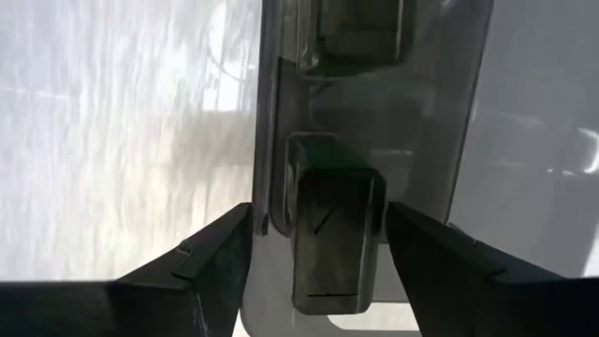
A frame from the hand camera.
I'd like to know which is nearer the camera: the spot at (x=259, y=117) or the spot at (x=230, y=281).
spot at (x=230, y=281)
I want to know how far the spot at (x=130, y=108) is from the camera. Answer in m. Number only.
0.177
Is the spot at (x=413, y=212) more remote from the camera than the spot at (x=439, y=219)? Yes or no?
no
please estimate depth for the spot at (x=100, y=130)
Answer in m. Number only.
0.179
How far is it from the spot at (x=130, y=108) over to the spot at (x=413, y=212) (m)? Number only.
0.164
